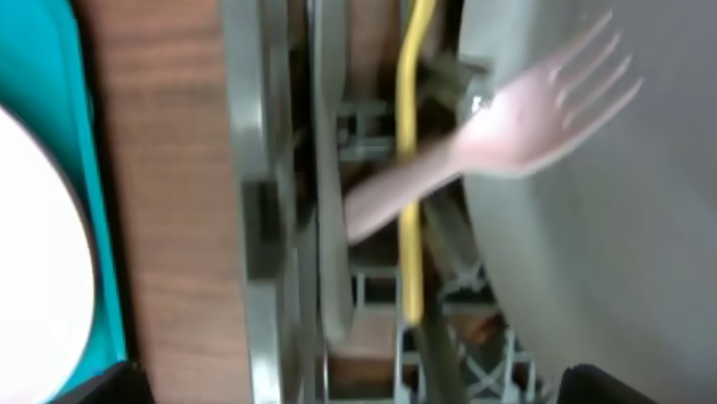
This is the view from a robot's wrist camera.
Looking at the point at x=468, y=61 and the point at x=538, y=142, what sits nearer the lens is the point at x=538, y=142.
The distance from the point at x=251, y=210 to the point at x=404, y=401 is 16 cm.
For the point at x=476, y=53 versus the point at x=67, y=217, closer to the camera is the point at x=476, y=53.
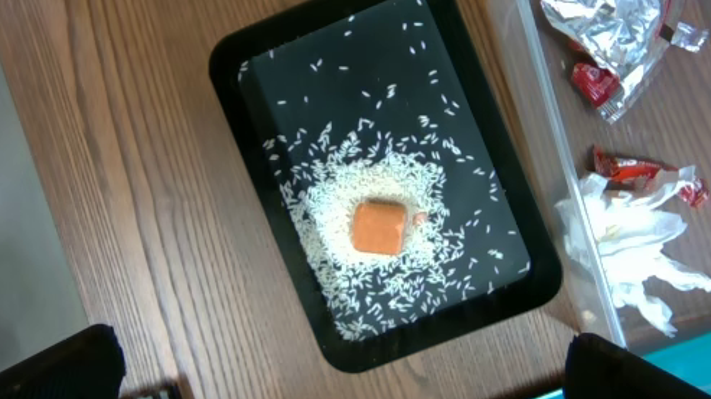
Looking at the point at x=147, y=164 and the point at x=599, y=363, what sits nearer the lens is the point at x=599, y=363.
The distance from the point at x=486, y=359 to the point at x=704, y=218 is 20 cm.
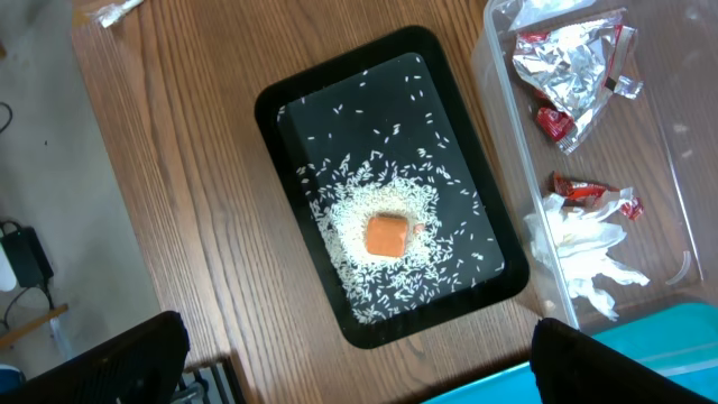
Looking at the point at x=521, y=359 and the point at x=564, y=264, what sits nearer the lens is the point at x=564, y=264.
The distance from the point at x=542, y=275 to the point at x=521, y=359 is 10 cm.
